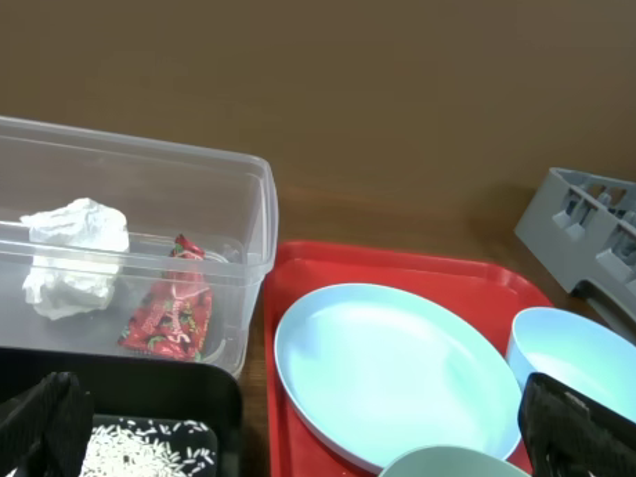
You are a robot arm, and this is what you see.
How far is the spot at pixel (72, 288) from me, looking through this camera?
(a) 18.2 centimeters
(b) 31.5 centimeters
b
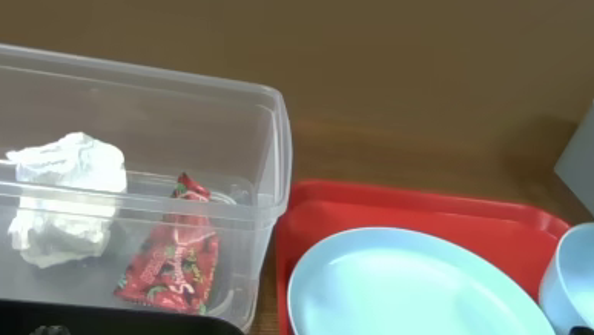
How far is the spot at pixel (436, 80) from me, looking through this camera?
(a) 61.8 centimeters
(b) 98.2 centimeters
a
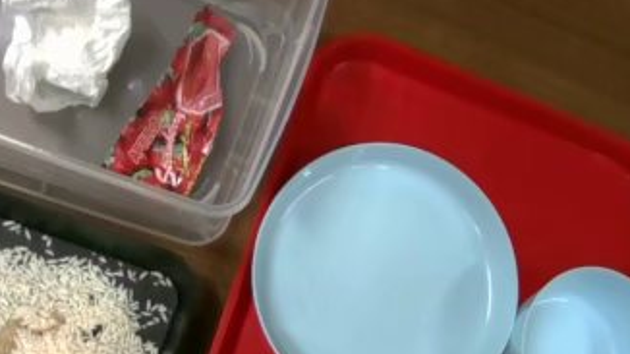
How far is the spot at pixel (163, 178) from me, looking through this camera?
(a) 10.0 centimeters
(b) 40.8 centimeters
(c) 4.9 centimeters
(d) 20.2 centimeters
b
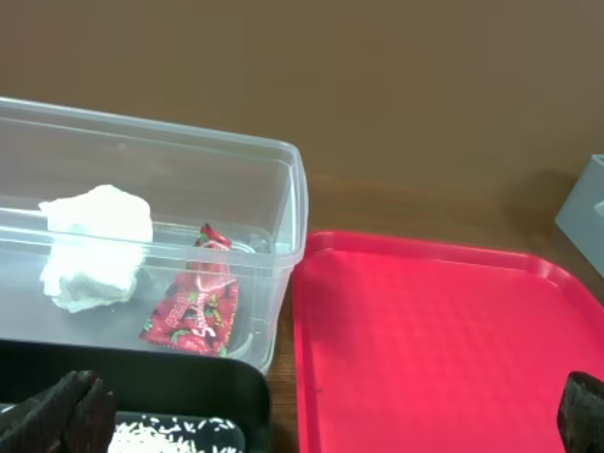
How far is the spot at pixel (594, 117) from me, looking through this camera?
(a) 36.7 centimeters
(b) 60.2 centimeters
b
